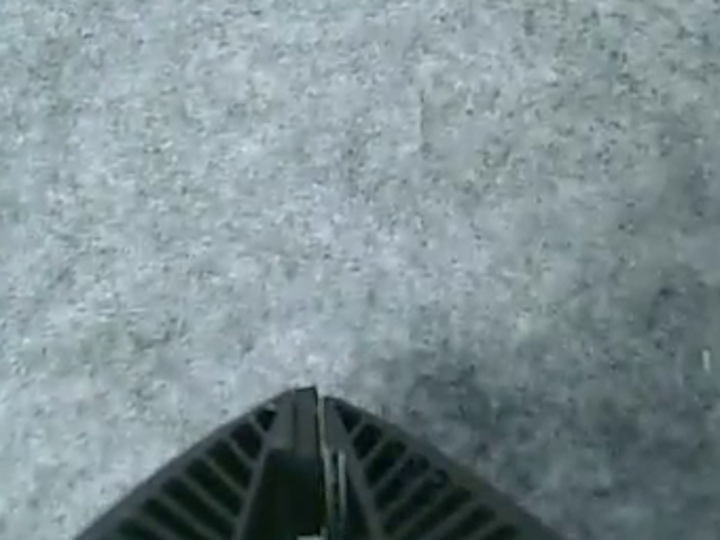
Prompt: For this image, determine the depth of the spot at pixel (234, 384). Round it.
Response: About 7 inches.

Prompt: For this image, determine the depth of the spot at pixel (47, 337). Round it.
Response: About 7 inches.

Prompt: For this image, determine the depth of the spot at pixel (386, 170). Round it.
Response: About 7 inches.

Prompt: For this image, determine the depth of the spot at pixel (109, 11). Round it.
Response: About 8 inches.

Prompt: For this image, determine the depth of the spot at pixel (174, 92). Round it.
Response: About 8 inches.

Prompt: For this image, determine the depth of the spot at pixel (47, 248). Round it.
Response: About 7 inches.

